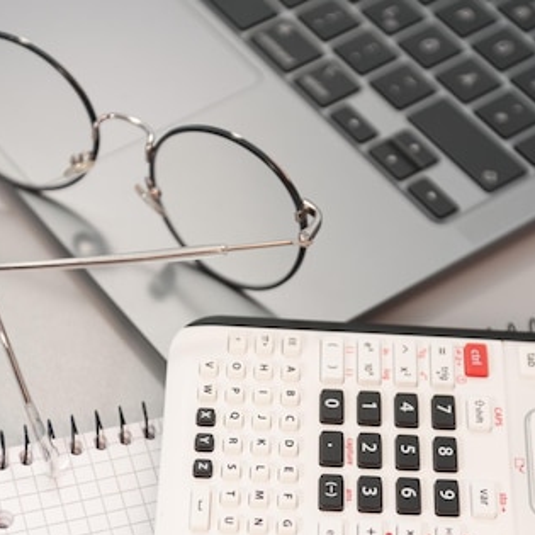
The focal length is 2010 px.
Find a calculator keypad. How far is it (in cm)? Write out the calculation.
Pixel: (347, 457)
Opposite edges: (194, 433), (503, 491)
Apparent size = √((503 - 194)² + (491 - 433)²) = 314 px
True size ≈ 8.1 cm
Depth = focal length × true size / apparent size = 2010 × 8.1 / 314 = 51.9 cm
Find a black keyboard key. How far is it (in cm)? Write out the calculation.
Pixel: (467, 145)
Opposite edges: (422, 109), (512, 180)
Apparent size = √((512 - 422)² + (180 - 109)²) = 115 px
True size ≈ 3.4 cm
Depth = focal length × true size / apparent size = 2010 × 3.4 / 115 = 59.4 cm
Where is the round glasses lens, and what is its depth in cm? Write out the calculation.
Pixel: (228, 206)
Opposite edges: (168, 135), (287, 277)
Apparent size = √((287 - 168)² + (277 - 135)²) = 185 px
True size ≈ 5.4 cm
Depth = focal length × true size / apparent size = 2010 × 5.4 / 185 = 58.7 cm
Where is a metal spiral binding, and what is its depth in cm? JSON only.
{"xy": [24, 454], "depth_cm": 53.5}
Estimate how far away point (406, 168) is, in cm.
58.6
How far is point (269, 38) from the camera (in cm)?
61.7
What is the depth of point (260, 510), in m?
0.510
